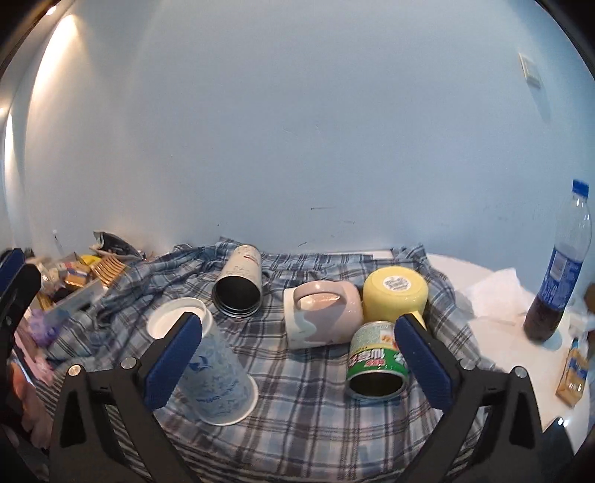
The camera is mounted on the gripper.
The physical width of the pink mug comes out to 89 mm.
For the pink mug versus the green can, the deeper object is the pink mug.
